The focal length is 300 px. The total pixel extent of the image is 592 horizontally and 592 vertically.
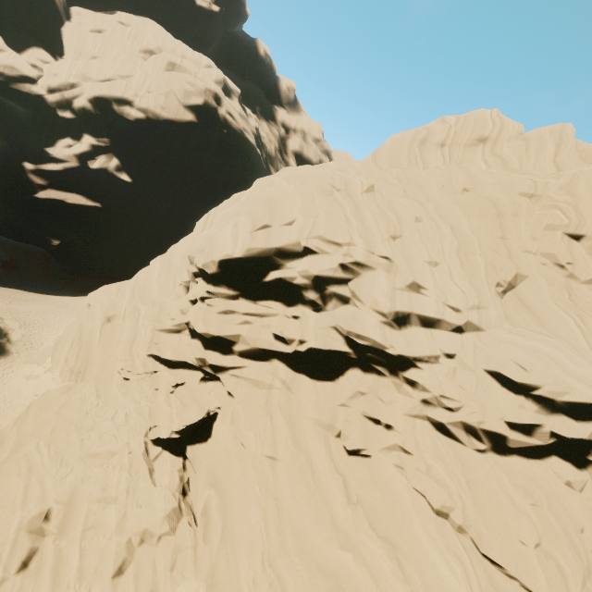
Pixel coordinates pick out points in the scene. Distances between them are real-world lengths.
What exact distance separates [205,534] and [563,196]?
2681cm

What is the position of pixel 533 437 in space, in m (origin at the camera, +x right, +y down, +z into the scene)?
(10.30, 6.12, 12.85)

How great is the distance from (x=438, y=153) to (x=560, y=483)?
73.6ft

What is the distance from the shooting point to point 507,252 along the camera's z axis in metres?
17.4

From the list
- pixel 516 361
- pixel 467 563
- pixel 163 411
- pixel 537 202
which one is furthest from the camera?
pixel 537 202

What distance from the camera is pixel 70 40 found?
43469mm

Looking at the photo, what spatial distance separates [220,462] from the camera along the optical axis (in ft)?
49.3

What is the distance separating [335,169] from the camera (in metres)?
22.8

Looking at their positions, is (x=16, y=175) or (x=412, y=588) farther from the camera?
(x=16, y=175)

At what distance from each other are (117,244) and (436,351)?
5208cm

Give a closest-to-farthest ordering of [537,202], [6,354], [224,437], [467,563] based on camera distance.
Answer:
[467,563], [224,437], [537,202], [6,354]

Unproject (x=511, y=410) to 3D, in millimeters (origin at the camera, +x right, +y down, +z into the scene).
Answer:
(9457, 5002, 12961)

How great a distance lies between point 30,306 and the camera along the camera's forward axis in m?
34.6

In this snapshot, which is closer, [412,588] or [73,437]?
[412,588]

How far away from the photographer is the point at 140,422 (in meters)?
16.2

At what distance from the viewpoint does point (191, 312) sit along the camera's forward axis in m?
18.9

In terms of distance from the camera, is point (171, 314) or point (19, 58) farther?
point (19, 58)

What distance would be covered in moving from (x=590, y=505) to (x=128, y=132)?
194ft

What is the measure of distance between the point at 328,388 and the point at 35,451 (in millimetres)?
13564

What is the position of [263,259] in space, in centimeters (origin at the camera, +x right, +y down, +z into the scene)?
(-179, -200, 1617)

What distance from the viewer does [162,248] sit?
51781mm

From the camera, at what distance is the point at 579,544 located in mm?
11258

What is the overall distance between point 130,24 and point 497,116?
56.3 meters
